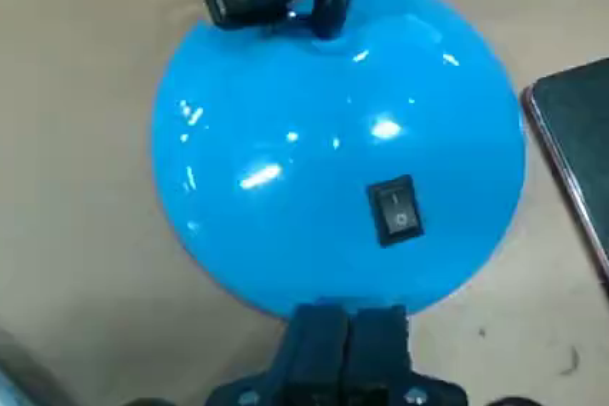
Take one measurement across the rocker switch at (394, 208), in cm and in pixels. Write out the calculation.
Physical span ~ 2.1 cm
Edge pixels: (388, 180), (401, 240)
Span in the image = sqrt((401 - 388)**2 + (240 - 180)**2) = 61 px
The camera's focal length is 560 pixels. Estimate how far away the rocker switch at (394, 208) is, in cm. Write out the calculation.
Depth = focal length * physical span / span in the image = 560 * 2.1 / 61 = 19.3 cm
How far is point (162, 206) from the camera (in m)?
0.195
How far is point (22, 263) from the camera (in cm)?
18.2
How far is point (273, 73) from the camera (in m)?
0.200
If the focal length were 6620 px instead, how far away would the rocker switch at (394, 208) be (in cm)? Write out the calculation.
Depth = focal length * physical span / span in the image = 6620 * 2.1 / 61 = 227.9 cm
